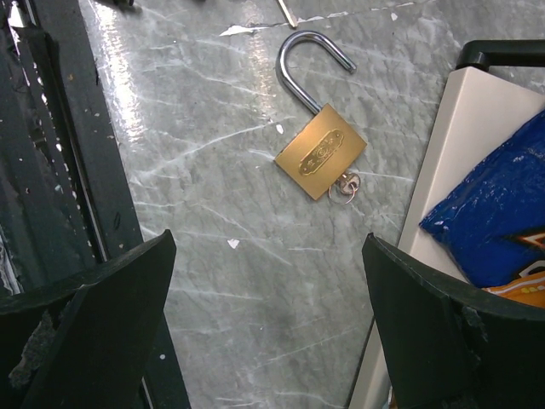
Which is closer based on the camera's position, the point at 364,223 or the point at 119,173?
the point at 119,173

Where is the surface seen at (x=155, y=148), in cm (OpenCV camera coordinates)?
(-10.1, -4.4, 27.4)

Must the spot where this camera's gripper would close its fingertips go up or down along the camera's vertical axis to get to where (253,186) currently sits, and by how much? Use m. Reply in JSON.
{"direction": "up", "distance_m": 0.033}

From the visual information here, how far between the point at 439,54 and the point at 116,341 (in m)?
0.33

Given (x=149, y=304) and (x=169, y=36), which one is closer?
(x=149, y=304)

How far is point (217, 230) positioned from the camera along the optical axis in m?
0.29

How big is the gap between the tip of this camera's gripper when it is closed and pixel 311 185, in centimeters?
14.1

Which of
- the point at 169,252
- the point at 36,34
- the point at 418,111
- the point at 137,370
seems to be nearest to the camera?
the point at 137,370

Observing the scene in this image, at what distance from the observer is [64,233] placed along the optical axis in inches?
10.56

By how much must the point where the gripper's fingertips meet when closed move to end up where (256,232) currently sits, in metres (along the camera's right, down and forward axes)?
(-0.014, 0.007, 0.145)

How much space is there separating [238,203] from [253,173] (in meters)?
0.03

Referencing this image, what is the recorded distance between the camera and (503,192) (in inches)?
10.54

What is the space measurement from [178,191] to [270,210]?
8.0 cm

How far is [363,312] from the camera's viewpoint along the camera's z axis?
31.8 centimetres

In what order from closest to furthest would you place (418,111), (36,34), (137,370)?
1. (137,370)
2. (36,34)
3. (418,111)

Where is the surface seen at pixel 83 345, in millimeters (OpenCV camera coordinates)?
(-48, 35, 82)

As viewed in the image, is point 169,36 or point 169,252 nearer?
point 169,252

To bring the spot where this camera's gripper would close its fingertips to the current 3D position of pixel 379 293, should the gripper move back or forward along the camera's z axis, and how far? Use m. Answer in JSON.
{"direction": "back", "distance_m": 0.024}

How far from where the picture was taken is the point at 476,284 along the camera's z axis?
0.29 m

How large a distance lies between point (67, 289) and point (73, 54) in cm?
25.1

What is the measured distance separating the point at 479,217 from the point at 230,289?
21.7 cm

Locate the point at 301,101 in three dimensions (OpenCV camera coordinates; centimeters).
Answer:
(1.9, -8.7, 28.8)

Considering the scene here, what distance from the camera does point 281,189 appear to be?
29.4 centimetres

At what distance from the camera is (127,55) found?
26.4 cm

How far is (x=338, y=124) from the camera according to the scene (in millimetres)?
281

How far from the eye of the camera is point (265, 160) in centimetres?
28.9

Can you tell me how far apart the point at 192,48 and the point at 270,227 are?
162 mm
